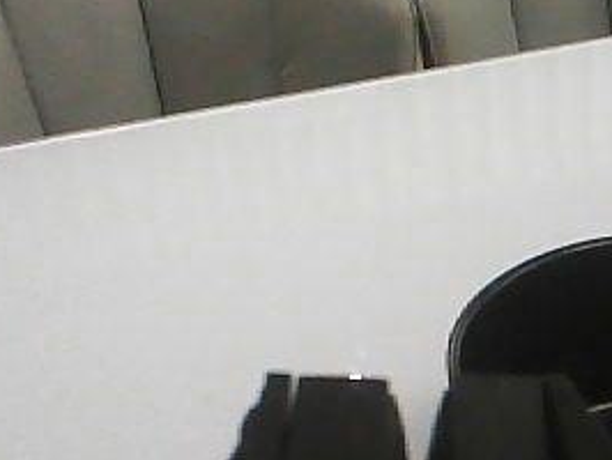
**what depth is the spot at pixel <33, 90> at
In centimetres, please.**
112.1

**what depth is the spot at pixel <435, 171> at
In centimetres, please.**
76.0

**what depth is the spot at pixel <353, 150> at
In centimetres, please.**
80.7

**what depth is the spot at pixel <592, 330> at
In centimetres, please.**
48.1

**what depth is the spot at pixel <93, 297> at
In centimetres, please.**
67.0

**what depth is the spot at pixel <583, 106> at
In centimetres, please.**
82.4

